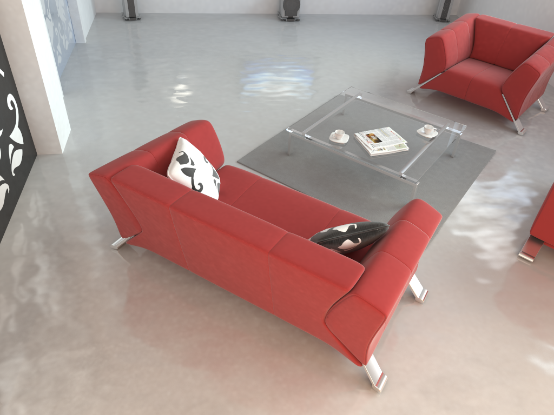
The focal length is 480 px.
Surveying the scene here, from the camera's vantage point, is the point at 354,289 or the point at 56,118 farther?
the point at 56,118

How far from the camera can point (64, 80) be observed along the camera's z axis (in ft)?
16.7

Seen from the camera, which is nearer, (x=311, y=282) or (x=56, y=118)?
(x=311, y=282)

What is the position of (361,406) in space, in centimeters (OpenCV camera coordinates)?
(43, 101, 243)

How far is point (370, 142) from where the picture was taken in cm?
381

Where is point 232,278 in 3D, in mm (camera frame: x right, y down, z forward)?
(-238, 384, 2592)

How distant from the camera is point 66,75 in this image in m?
5.20

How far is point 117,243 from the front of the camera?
3.15 metres

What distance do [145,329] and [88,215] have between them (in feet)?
3.74

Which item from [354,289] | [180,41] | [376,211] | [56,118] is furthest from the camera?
[180,41]

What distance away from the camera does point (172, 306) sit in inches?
112

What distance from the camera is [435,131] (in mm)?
4042

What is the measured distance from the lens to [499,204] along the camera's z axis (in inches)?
150

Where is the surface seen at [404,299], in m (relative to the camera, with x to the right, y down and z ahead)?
(0.80, 0.58, 2.99)

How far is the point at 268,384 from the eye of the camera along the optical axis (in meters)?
2.49

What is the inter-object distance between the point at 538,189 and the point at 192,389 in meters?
3.23

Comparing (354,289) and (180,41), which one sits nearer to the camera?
(354,289)

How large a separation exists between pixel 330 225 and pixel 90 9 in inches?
209

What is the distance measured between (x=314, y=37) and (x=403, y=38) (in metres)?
1.27

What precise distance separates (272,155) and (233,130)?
55 cm

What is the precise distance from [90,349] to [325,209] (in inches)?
62.0

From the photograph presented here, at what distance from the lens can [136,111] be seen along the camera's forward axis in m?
4.66

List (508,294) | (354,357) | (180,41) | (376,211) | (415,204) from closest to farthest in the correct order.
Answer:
(354,357)
(415,204)
(508,294)
(376,211)
(180,41)
